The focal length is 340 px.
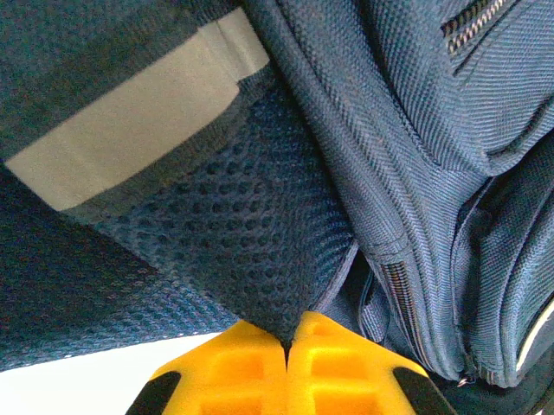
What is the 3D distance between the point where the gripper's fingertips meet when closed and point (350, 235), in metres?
0.033

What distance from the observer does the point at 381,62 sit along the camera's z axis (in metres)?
0.074

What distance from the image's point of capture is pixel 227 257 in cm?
6.7

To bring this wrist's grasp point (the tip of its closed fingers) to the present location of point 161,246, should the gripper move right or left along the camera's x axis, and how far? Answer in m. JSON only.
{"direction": "left", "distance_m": 0.024}

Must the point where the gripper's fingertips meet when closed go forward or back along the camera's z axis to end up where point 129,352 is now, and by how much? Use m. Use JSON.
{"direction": "forward", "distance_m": 0.034}

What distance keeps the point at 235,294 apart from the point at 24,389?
0.093 metres

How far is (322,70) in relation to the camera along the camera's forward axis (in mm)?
65

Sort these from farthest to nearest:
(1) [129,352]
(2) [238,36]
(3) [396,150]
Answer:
1. (1) [129,352]
2. (3) [396,150]
3. (2) [238,36]

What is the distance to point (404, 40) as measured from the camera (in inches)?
2.71

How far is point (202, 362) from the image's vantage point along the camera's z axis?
66 millimetres

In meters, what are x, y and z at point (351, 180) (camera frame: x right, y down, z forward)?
(0.017, -0.007, 0.081)

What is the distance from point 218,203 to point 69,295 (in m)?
0.045

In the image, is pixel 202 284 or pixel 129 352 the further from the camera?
pixel 129 352

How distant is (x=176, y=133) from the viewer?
56 mm

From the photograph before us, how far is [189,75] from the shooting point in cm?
5.4

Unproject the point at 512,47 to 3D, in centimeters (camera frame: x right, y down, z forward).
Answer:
(5.9, -4.1, 8.5)

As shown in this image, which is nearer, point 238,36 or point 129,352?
point 238,36

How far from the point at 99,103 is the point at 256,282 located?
0.043 m

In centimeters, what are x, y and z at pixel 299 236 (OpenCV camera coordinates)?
(0.4, 0.7, 7.8)

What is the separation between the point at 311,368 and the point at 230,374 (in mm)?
17

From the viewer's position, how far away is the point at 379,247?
0.096 m

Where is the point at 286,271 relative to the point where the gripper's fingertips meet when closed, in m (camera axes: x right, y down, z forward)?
(0.000, -0.020, -0.020)

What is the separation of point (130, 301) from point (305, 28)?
2.82 inches

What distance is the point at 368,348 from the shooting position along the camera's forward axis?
0.228ft

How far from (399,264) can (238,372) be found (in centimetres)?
5.7

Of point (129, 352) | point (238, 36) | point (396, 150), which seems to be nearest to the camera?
point (238, 36)

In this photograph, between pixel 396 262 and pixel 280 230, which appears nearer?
pixel 280 230
